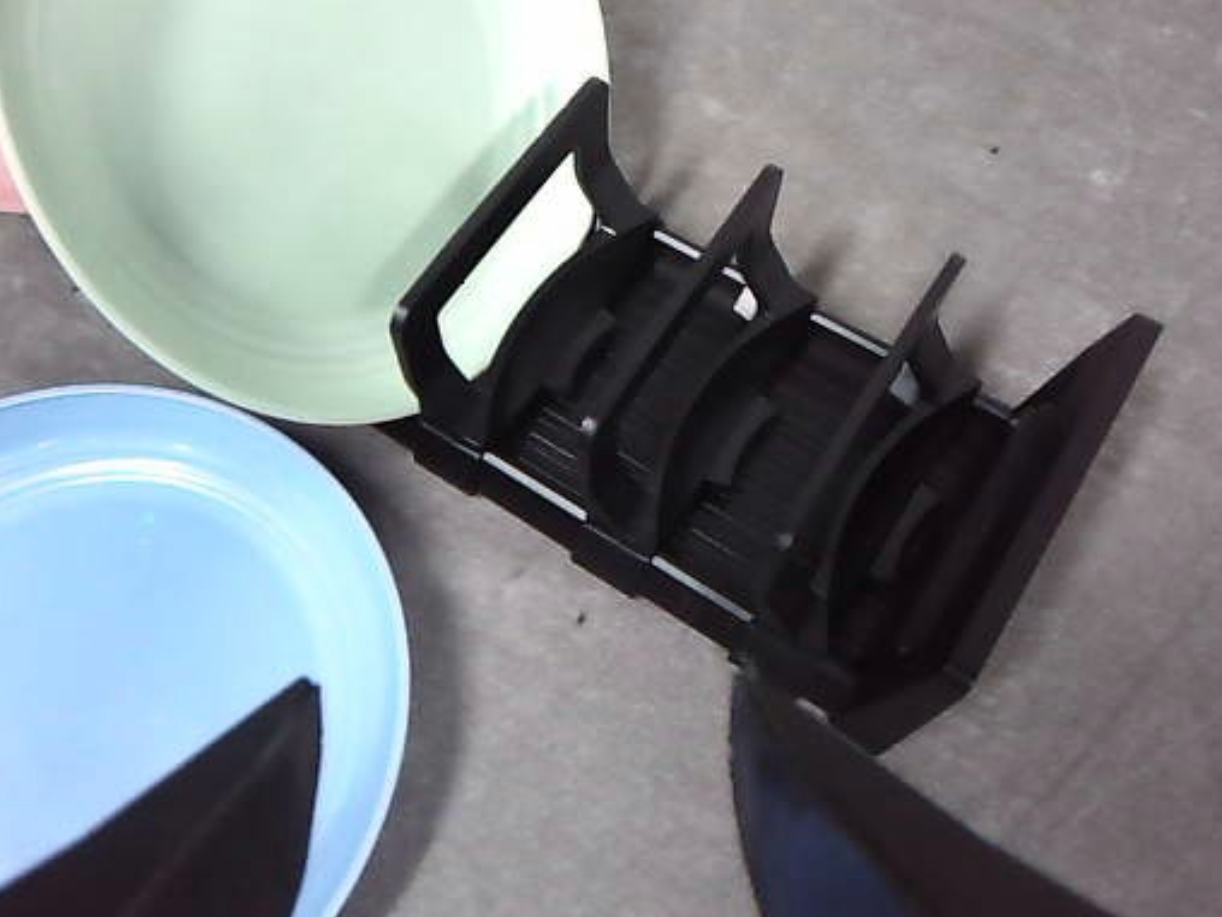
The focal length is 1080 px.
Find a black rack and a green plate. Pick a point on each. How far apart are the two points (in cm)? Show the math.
Black rack: pixel (754, 472), depth ~ 34.6 cm
Green plate: pixel (263, 83), depth ~ 32.1 cm
Offset in the image plane ~ 19.0 cm
Depth offset = 34.6 - 32.1 = 2.5 cm
Distance = sqrt(offset in the image plane**2 + depth offset**2) = sqrt(19.0**2 + 2.5**2) = 19.2 cm
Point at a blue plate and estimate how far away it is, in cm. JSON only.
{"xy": [63, 586], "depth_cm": 33.3}
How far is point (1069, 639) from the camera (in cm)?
32.9
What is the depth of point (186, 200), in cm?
31.0
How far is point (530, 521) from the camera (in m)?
0.344
